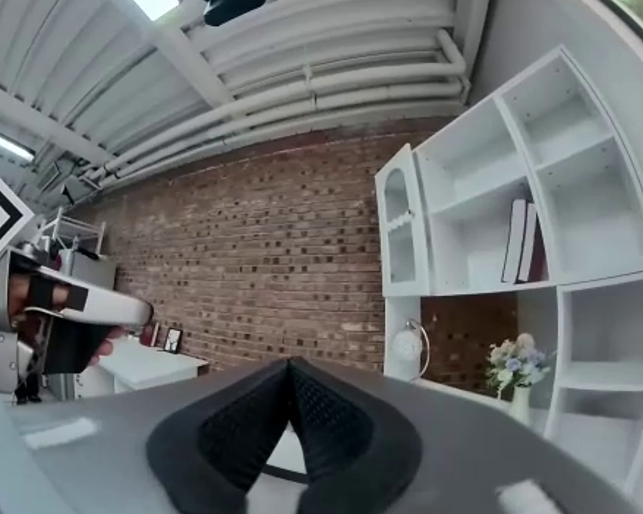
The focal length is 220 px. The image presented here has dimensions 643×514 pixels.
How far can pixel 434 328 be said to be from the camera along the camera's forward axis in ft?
3.980

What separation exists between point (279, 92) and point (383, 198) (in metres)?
0.975

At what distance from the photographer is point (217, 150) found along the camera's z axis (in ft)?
5.993

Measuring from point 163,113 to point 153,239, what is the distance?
1302mm

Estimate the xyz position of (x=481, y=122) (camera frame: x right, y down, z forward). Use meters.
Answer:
(0.644, -0.510, 0.697)

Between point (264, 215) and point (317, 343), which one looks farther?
point (264, 215)

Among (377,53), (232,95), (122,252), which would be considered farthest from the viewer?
(122,252)

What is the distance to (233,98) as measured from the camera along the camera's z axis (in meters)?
1.588

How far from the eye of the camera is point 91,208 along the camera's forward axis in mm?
2351

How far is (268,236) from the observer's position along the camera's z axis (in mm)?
1534

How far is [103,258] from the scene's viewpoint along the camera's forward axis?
5.510 feet

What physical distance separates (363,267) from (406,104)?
46.16 inches

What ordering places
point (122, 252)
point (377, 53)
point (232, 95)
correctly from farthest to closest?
point (122, 252) → point (232, 95) → point (377, 53)

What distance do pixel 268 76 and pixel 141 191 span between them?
1.963m

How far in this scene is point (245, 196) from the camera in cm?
164.8

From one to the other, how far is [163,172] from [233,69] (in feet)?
4.594

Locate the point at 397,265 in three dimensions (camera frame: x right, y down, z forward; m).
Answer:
(0.354, 0.042, 1.017)

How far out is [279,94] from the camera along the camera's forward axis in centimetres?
121.6

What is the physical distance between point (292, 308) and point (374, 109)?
149.7 cm

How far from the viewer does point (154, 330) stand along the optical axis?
5.207ft

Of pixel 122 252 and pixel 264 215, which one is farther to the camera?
pixel 122 252

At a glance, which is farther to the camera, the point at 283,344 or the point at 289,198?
the point at 289,198

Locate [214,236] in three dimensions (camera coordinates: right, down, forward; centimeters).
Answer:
(-86.3, -16.2, 164.6)
